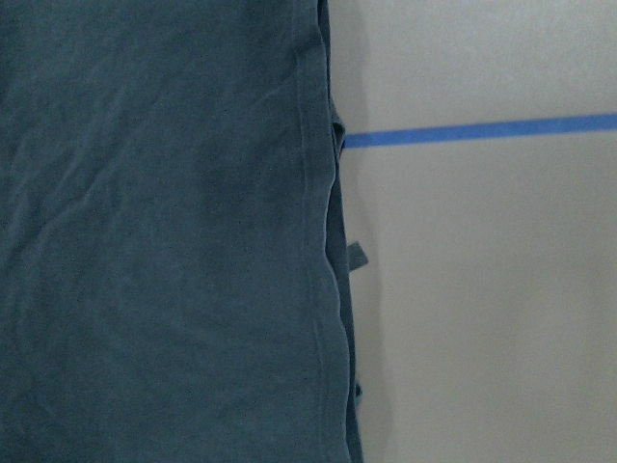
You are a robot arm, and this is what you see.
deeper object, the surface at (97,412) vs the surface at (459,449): the surface at (97,412)
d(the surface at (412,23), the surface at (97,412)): 36.6 centimetres
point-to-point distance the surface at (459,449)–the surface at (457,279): 10.6 centimetres
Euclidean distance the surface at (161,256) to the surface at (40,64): 20.2 centimetres
